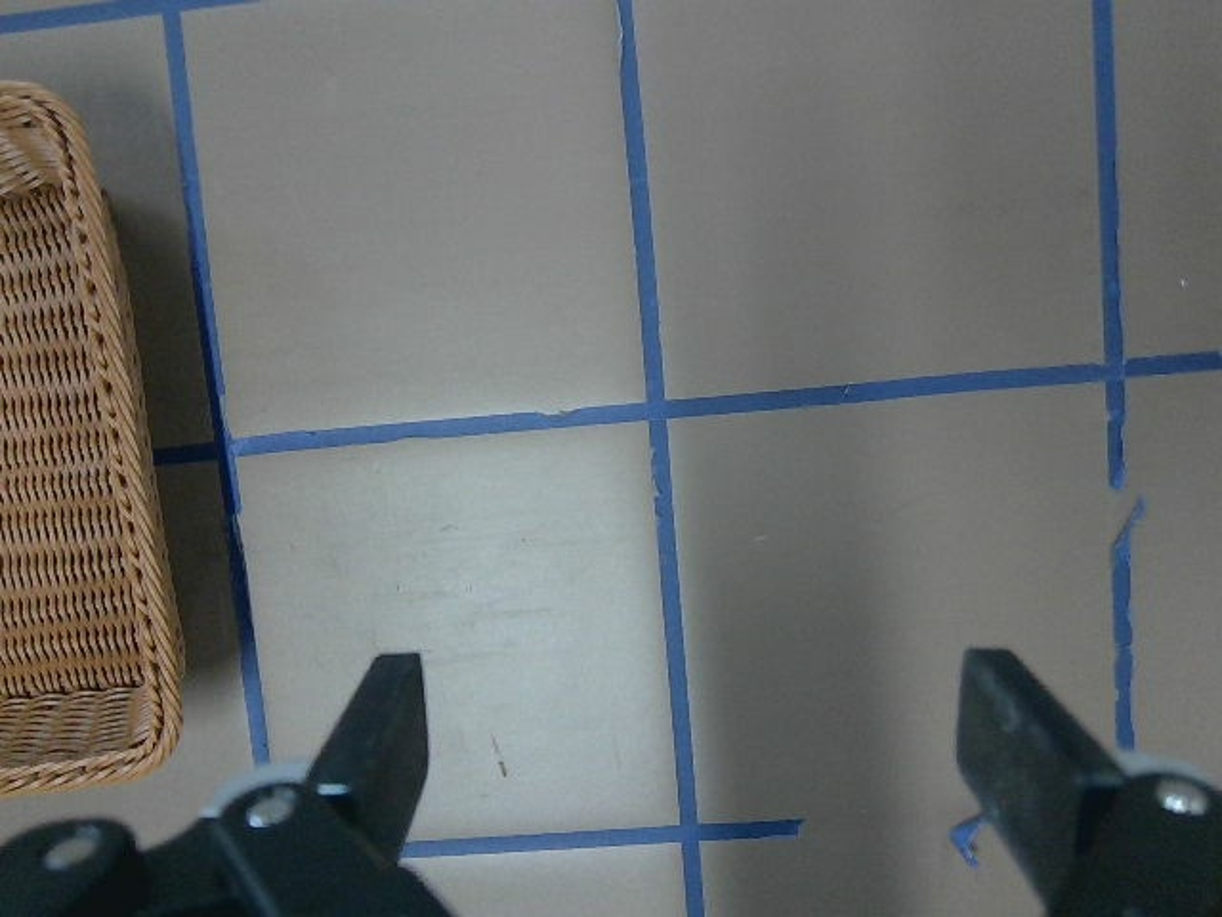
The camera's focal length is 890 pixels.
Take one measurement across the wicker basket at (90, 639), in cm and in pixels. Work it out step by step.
Physical span ~ 29.9 cm
Edge pixels: (91, 167), (91, 784)
Span in the image = 784 - 167 = 617 px
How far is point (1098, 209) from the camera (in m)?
0.455
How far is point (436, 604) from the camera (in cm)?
49.3
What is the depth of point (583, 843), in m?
0.503
